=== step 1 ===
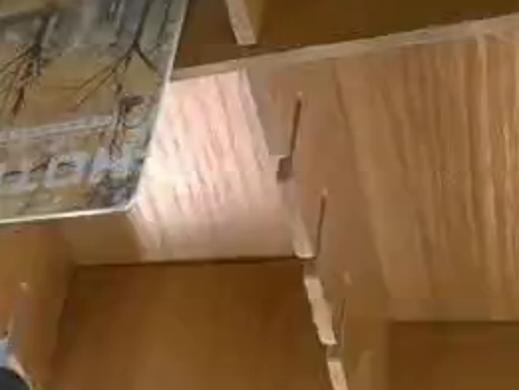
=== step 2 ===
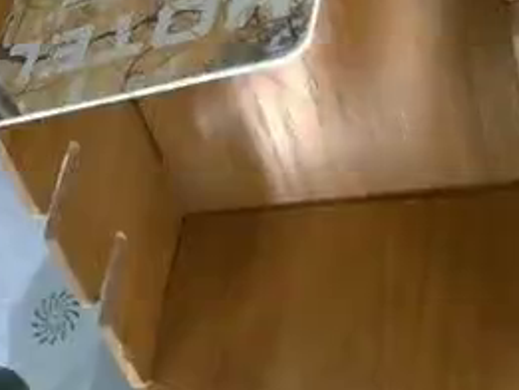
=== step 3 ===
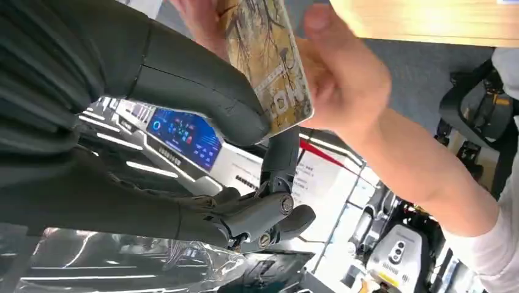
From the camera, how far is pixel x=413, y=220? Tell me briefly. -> Measured from the camera, pixel x=413, y=220 is 59.5 inches away.
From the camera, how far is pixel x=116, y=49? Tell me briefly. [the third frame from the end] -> The depth at pixel x=116, y=49 is 7.2 inches.
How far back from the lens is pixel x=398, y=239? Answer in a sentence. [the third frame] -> Seen from the camera, pixel x=398, y=239 lies at a depth of 57.4 inches.
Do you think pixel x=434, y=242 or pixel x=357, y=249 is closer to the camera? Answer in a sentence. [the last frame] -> Looking at pixel x=434, y=242 and pixel x=357, y=249, what sits nearer the lens is pixel x=434, y=242.
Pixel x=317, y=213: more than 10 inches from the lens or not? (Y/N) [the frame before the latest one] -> N
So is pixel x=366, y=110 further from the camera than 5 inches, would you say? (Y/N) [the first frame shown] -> Y
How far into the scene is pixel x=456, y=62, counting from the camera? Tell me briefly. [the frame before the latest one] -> In camera coordinates, pixel x=456, y=62 has a depth of 7.1 inches.
